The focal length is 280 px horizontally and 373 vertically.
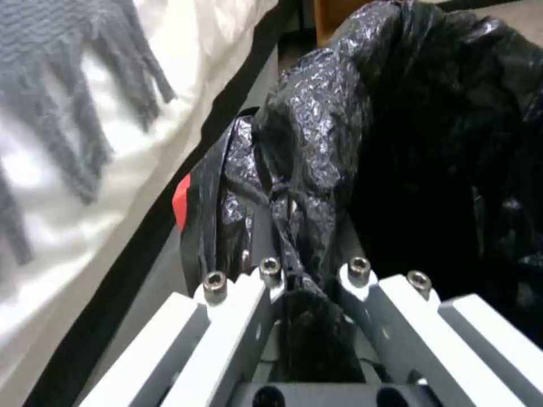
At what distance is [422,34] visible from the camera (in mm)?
152

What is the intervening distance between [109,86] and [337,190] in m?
0.285

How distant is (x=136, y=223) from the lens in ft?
1.066

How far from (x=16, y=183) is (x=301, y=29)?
158.1 centimetres

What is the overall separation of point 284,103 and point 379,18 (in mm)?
64

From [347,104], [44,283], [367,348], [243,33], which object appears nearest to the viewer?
[367,348]

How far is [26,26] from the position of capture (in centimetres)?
23.1

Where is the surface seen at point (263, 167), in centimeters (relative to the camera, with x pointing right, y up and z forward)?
(-0.3, 1.2, 12.7)

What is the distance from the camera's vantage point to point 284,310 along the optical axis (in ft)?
0.314

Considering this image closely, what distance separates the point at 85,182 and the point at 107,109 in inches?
2.63

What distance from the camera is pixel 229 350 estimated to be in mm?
69

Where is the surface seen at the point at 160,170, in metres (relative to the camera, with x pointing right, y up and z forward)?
(-0.138, 0.031, 0.347)

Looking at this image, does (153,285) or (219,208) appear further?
(153,285)

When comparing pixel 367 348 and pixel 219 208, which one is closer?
pixel 367 348

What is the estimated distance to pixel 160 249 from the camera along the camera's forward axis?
16.09 inches

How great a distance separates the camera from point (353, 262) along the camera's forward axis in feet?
0.319

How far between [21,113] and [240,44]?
1.436ft

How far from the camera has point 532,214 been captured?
17.2 centimetres

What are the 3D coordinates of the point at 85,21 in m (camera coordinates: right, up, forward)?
(-0.187, 0.138, 0.276)

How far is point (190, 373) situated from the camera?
0.064 meters

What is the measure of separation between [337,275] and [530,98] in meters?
0.154

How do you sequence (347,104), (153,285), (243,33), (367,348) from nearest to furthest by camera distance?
(367,348), (347,104), (153,285), (243,33)
